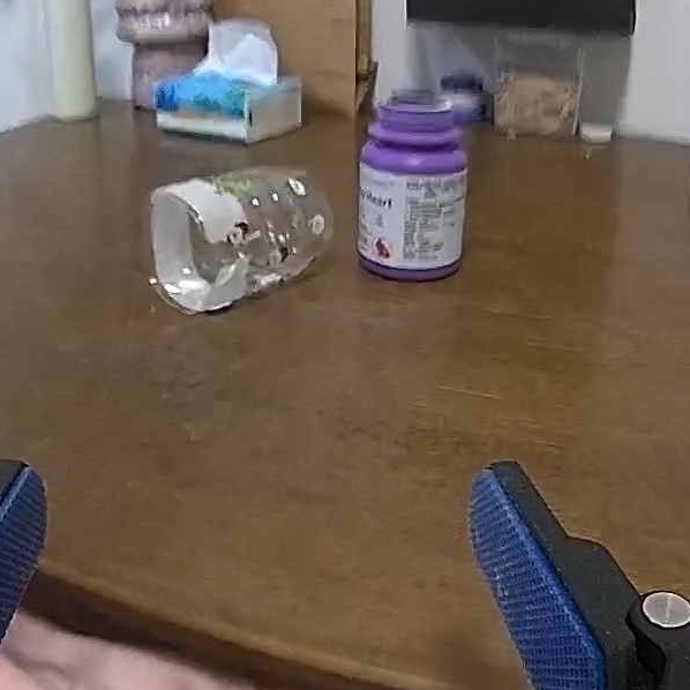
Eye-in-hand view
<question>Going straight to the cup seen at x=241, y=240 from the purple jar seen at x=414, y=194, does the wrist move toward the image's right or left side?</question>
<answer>Left</answer>
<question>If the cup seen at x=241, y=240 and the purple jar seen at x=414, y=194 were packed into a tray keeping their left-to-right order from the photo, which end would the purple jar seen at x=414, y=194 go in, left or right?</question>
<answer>Right</answer>
